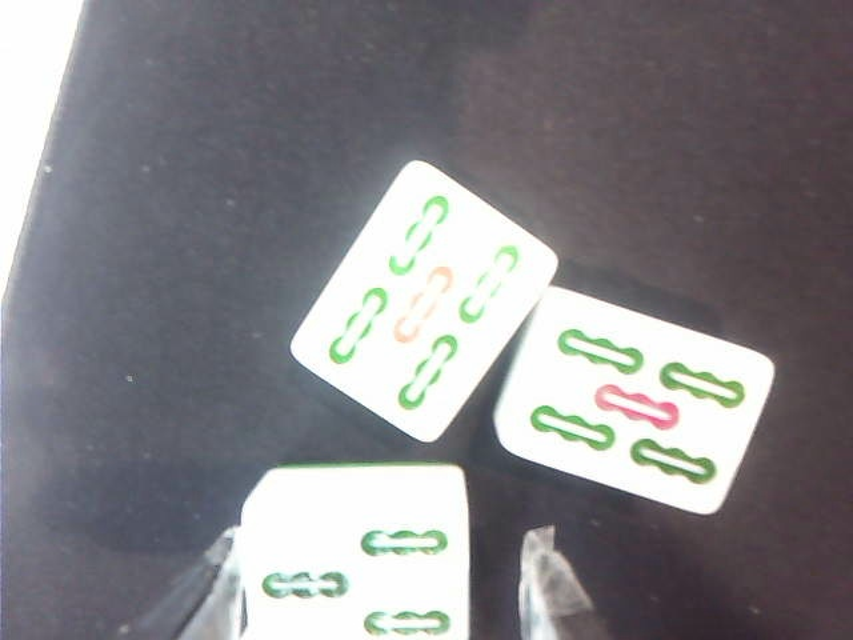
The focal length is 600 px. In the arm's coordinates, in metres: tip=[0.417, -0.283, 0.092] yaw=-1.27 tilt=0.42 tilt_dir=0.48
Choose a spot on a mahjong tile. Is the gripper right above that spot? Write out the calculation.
Mahjong tile: pixel (360, 560)
Going straight down, the gripper lands at: (402, 498)
Gap right in the picture ≈ -0.007 m
Gap up in the picture ≈ -0.012 m
Picture right, in the arm's axes = (cos(yaw), sin(yaw)) = (cos(-1.27), sin(-1.27)) = (0.296, -0.955)
Picture up, in the arm's axes = (-sin(yaw), cos(yaw)) = (0.955, 0.296)
Move = gap right × picture right + gap up × picture up = -0.007 × (0.296, -0.955) + (-0.012) × (0.955, 0.296) = (-0.014, 0.003) m
Target = tip + move = (0.417, -0.283) + (-0.014, 0.003) = (0.403, -0.280) m
Distance to move = √((-0.014)² + 0.003²) = 0.014 m
Lined up (within 0.02 m)? 0.014 < 0.02, so yes
